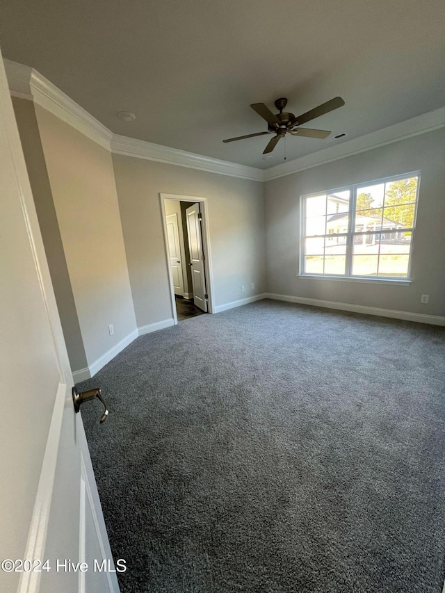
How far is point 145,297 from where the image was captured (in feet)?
11.8

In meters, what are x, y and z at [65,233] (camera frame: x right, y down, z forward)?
(-1.53, -0.62, 2.29)

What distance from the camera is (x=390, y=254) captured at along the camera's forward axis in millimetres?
3635

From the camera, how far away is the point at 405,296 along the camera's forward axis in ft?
11.6

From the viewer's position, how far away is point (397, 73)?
2180 millimetres

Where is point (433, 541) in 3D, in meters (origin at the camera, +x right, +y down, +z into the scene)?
(0.95, 1.10, 1.06)

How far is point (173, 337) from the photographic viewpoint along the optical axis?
3475 millimetres

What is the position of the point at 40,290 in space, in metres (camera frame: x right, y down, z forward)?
(-0.44, -0.01, 0.57)

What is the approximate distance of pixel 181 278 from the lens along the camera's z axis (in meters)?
5.86

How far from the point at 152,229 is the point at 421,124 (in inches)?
150

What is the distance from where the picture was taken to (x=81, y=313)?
2.44m

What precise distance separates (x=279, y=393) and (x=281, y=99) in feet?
9.57

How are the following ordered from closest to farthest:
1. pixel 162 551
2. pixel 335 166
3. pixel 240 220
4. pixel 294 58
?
pixel 162 551 < pixel 294 58 < pixel 335 166 < pixel 240 220

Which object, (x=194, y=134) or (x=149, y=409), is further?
(x=194, y=134)

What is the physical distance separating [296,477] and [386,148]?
4.20 m

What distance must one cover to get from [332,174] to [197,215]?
2.41 metres

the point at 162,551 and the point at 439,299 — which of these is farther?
the point at 439,299

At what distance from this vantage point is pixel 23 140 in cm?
199

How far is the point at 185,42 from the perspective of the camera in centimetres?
174

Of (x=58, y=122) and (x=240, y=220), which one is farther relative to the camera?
(x=240, y=220)

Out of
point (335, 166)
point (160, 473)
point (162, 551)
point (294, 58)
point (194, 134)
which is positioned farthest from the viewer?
point (335, 166)

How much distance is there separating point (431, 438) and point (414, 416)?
0.20 m

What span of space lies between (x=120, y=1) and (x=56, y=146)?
1.30 metres
